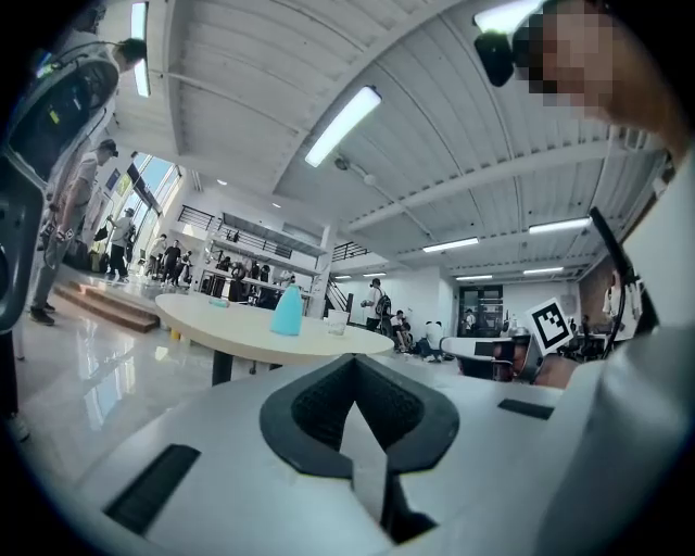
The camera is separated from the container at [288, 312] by 0.42 m.
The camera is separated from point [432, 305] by 4.69 m.
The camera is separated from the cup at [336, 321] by 0.53 m.
